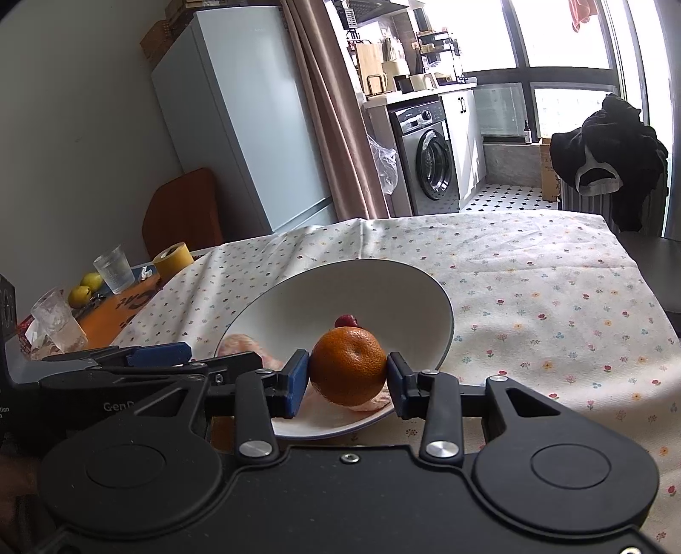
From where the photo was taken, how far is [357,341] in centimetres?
13.7

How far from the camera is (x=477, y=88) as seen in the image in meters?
2.181

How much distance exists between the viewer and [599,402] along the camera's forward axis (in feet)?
0.497

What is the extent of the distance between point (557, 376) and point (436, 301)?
11.5 centimetres

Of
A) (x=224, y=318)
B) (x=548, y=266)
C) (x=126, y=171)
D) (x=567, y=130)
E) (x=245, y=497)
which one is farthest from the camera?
(x=567, y=130)

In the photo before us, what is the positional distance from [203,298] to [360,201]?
0.955m

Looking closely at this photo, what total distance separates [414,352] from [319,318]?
111mm

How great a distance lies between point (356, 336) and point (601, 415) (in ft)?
0.570

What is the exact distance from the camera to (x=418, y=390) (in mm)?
96

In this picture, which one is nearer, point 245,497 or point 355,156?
point 245,497

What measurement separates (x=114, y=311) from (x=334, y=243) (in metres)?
0.487

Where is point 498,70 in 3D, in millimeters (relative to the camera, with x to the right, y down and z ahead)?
(1212, -1710, 1945)

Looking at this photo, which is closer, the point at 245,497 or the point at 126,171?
the point at 245,497

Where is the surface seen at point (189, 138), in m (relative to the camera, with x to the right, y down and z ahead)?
(-0.641, -0.572, 1.066)

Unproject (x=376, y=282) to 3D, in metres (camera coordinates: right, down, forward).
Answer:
(0.027, 0.002, 0.310)

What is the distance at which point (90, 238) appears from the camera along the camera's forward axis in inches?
38.61

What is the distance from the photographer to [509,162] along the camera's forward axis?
2277 mm

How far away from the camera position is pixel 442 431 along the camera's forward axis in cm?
6.3

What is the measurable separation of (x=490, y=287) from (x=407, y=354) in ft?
0.396

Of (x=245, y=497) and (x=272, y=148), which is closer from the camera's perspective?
(x=245, y=497)

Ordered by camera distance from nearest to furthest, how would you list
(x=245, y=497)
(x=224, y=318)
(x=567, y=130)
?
1. (x=245, y=497)
2. (x=224, y=318)
3. (x=567, y=130)

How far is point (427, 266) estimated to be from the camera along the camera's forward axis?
35.6 centimetres

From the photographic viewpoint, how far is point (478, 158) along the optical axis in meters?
2.304
